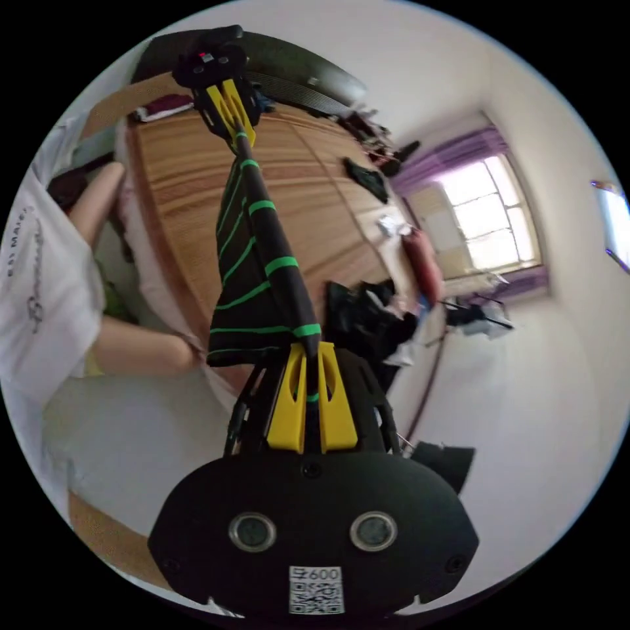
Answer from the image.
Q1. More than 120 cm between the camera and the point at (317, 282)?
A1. nope

